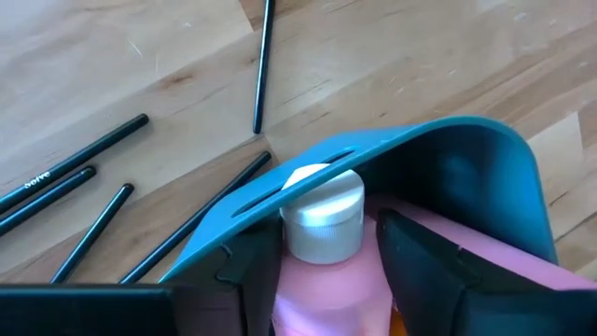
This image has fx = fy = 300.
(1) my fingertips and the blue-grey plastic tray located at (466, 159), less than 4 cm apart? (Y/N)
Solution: N
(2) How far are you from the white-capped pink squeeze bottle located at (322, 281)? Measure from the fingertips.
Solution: The white-capped pink squeeze bottle located at (322, 281) is 0.9 in away.
